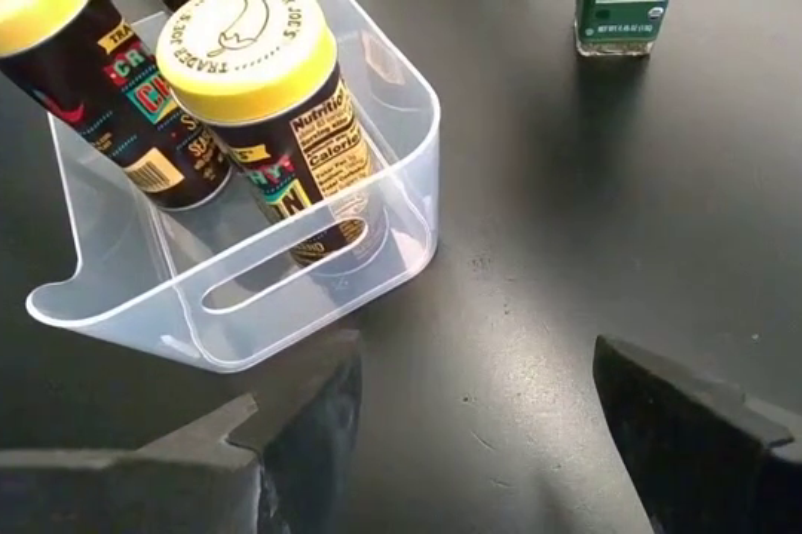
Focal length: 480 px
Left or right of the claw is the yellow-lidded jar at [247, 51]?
Left.

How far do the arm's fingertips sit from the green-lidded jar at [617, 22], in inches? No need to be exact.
About 9 inches.

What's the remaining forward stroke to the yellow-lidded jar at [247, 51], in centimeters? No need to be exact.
About 5 centimeters.

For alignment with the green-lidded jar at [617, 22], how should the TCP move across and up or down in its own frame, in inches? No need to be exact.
Right 3 inches, then up 4 inches.

